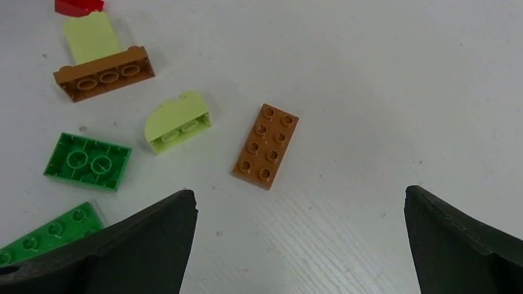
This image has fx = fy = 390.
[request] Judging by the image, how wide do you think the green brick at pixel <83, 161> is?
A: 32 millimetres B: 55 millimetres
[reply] A: 32 millimetres
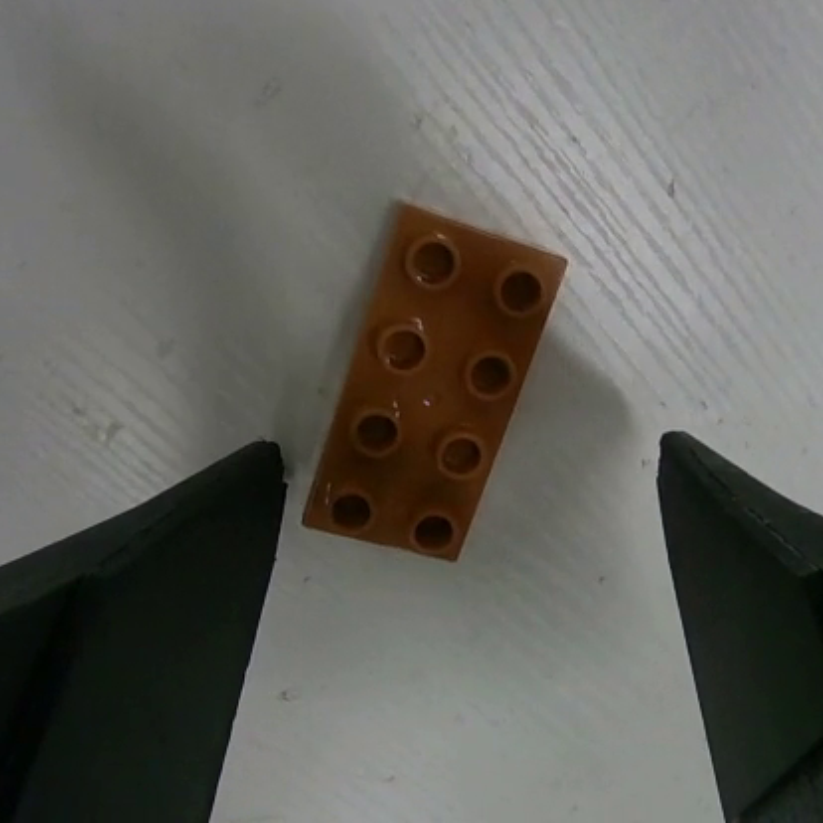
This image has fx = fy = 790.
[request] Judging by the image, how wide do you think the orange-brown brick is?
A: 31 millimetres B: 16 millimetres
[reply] A: 31 millimetres
